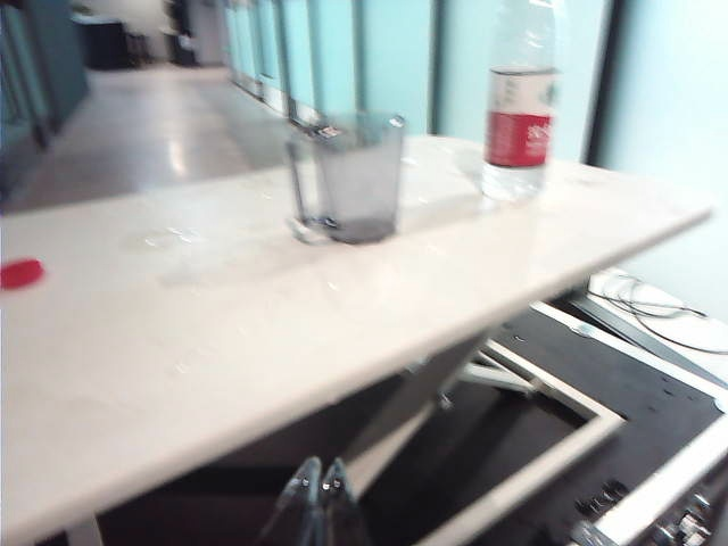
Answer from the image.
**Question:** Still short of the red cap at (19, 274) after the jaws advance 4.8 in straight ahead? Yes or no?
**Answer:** Yes

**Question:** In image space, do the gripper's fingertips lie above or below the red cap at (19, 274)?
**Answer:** Below

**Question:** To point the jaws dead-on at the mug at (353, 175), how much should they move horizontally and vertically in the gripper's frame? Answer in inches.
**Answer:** Left by 0.4 in, down by 2.2 in

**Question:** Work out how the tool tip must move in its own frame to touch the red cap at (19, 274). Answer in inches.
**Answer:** Left by 10.7 in, down by 4.6 in, forward by 11.3 in

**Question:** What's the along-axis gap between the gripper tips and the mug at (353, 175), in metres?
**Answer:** ~0.351 m

